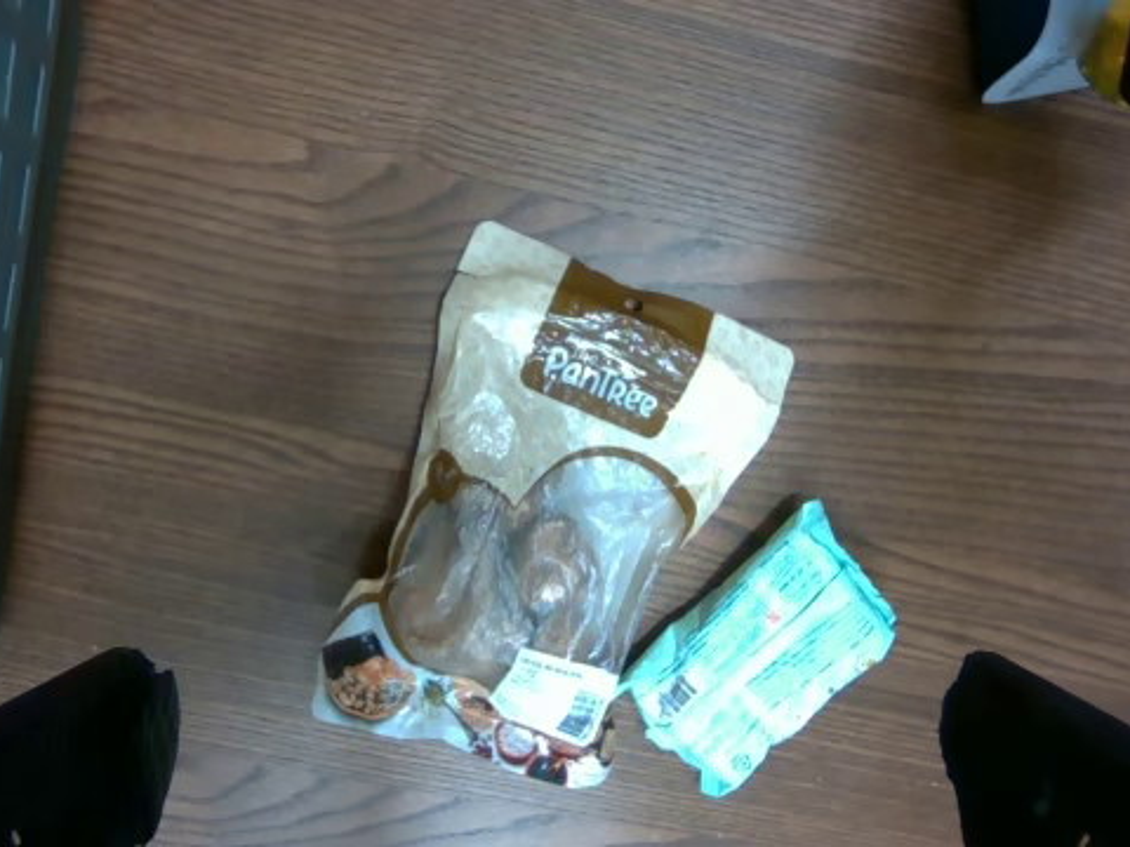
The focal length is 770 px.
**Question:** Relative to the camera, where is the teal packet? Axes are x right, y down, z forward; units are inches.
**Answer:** (4.0, 3.9, 13.5)

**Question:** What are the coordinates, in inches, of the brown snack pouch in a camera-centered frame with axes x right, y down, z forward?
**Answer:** (0.6, 1.4, 13.1)

